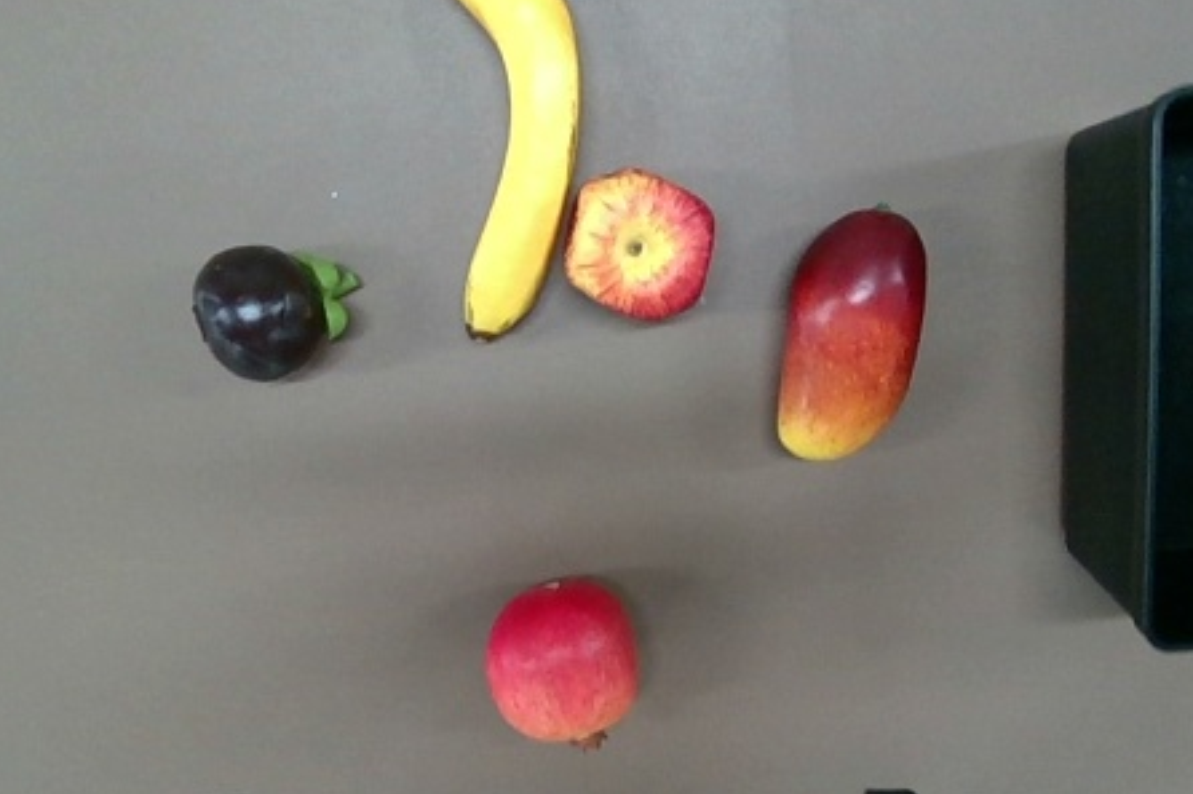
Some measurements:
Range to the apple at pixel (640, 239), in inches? It's roughly 17.9 in from the lens.
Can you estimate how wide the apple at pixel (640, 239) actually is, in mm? Probably around 63 mm.
